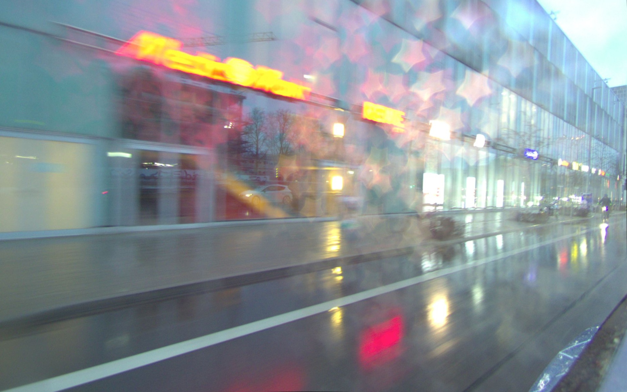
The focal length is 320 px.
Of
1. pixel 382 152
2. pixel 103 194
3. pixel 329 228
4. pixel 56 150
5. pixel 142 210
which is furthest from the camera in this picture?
pixel 382 152

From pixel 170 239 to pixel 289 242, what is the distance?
3615 millimetres

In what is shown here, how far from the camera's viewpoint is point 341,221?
29.8 ft

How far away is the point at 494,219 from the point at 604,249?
767cm

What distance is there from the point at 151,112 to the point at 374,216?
33.3 feet

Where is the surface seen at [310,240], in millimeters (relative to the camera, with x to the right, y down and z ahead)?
(41, 1258, 8743)

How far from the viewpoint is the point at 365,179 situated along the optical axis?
48.2ft

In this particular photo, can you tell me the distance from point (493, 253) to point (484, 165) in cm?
1909

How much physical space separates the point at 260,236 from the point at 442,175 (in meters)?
13.5

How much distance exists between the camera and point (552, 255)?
8.07 meters

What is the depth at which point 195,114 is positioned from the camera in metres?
9.74

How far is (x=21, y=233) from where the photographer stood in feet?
24.3

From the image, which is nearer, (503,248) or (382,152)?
(503,248)

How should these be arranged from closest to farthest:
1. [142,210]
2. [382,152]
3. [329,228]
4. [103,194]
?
[103,194]
[142,210]
[329,228]
[382,152]

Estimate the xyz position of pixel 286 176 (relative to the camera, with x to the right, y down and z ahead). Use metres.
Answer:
(-2.59, -1.76, 36.74)

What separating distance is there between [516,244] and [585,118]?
134 ft

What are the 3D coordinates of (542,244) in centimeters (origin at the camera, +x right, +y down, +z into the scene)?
(720, 154, 999)

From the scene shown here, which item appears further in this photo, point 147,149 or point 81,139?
point 147,149

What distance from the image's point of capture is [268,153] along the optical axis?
38.1ft

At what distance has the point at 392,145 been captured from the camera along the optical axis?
15889 millimetres

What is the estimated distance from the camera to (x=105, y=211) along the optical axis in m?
8.46

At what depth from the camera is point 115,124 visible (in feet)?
27.9

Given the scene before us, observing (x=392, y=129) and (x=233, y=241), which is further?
(x=392, y=129)
